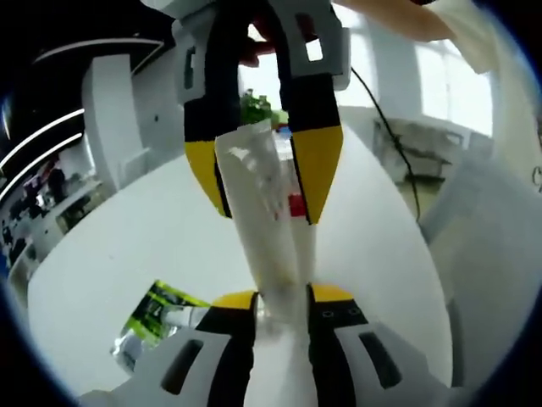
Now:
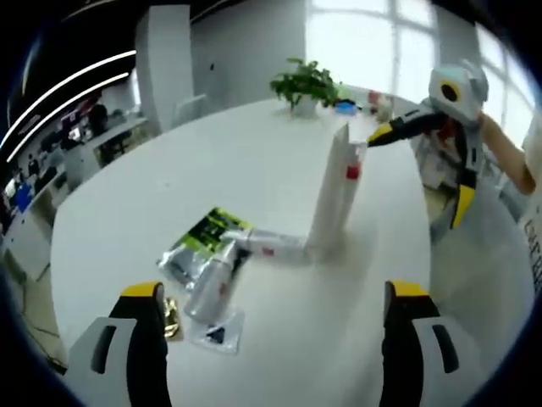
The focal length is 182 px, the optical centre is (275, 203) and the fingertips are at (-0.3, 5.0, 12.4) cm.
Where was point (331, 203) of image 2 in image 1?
[267, 253]
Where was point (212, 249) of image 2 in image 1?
[158, 334]
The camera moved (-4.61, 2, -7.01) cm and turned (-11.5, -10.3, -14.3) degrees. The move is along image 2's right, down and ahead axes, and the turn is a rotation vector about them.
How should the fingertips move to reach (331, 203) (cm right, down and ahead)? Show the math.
Same point in image 1: (267, 253)
Lens distortion: small
Corrected for the turn = (267, 253) rotated by (11.5, 10.3, 14.3) degrees = (292, 216)
Disparity in x = 292 - 331 = -39 px
Pixels from centre = 292 - 275 = 17 px
Depth = (focal length * move right - pixels from centre * move ahead) / disparity = (182 * (-4.61) - 17 * (-7.01)) / (-39) = (-839.02 - (-119.17)) / (-39) = -719.85 / (-39) = 18.5 cm
Right of the camera ≈ 5.9 cm
Down from the camera ≈ 0.0 cm
From the fingertips = (right, down, depth) - fingertips = (5.9, 0.0, 18.5) - (-0.3, 5.0, 12.4) = (6.2, -5.0, 6.1) cm
Is that point where the fingertips would close? no
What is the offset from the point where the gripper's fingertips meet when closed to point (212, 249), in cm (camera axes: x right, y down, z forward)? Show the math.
Same point in image 1: (158, 334)
Lens distortion: too large to triangulate
Estimated depth ≈ 26.3 cm
Right of the camera ≈ -9.7 cm
Down from the camera ≈ 7.1 cm
From the fingertips = (right, down, depth) - fingertips = (-9.7, 7.1, 26.3) - (-0.3, 5.0, 12.4) = (-9.4, 2.1, 13.9) cm
Is that point where the fingertips would close? no
